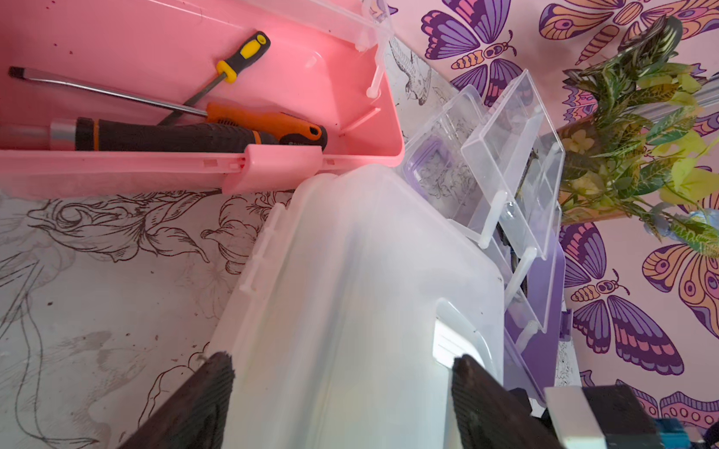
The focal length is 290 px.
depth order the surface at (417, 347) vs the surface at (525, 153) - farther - The surface at (525, 153).
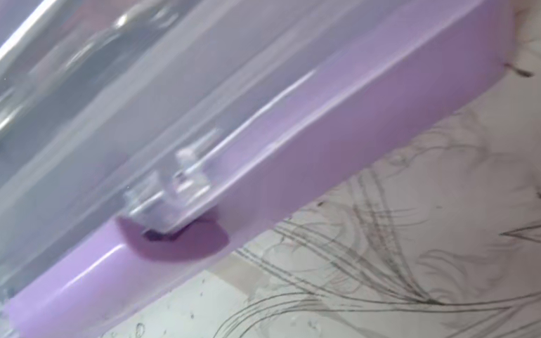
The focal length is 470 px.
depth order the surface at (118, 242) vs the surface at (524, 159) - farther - The surface at (524, 159).
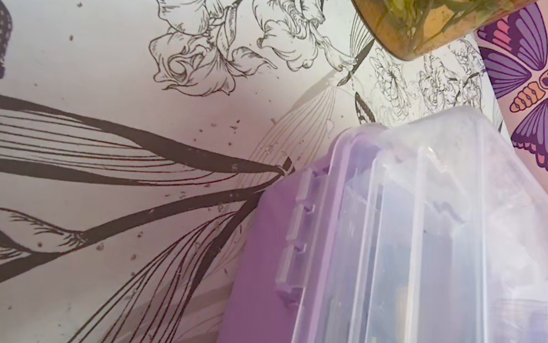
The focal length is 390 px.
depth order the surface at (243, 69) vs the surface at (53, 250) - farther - The surface at (243, 69).
